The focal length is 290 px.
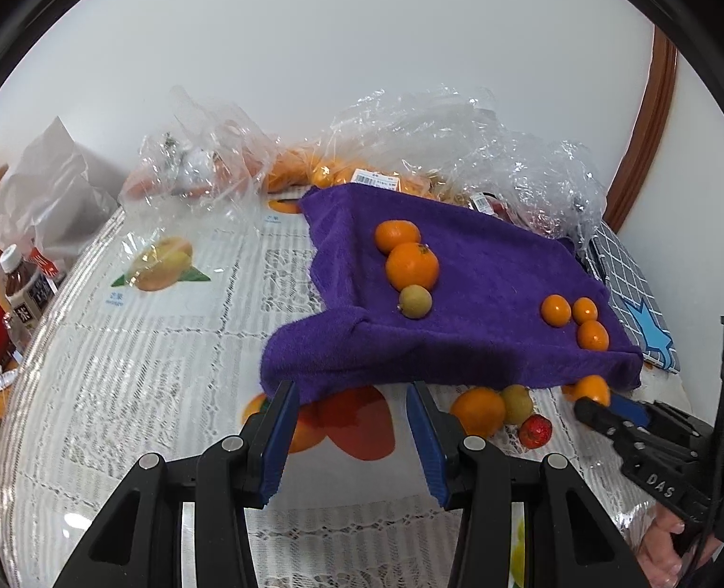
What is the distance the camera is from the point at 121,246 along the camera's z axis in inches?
8.05

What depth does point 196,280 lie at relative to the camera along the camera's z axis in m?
0.198

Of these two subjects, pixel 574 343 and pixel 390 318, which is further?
pixel 574 343

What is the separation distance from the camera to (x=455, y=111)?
37.1cm

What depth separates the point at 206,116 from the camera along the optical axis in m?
0.238

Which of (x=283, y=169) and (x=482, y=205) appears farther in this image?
(x=482, y=205)

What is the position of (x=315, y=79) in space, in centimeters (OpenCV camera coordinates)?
(-6.2, -30.8, 33.0)

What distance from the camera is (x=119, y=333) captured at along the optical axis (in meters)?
0.146

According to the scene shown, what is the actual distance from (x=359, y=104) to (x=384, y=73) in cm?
7.3

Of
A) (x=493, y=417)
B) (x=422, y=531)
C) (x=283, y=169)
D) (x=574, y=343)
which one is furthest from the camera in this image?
(x=283, y=169)

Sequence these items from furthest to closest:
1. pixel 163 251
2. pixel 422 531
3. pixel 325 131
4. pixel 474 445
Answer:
pixel 325 131, pixel 163 251, pixel 422 531, pixel 474 445

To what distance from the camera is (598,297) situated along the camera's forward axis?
28.0 cm

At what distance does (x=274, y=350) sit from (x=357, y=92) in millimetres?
385

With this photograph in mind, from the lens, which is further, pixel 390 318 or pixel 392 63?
pixel 392 63

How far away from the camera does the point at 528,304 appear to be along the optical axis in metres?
0.269

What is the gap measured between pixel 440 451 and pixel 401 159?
378 mm

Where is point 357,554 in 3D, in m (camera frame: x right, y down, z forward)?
(-0.001, 0.120, 0.095)

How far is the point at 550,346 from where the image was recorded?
17.8 centimetres

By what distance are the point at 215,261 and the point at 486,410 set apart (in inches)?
8.84

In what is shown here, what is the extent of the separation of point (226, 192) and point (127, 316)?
0.159 meters

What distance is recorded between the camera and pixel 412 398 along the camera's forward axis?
0.341 ft

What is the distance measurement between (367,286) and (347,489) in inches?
5.83

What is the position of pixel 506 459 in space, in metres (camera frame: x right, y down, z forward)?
(0.041, 0.046, 0.065)
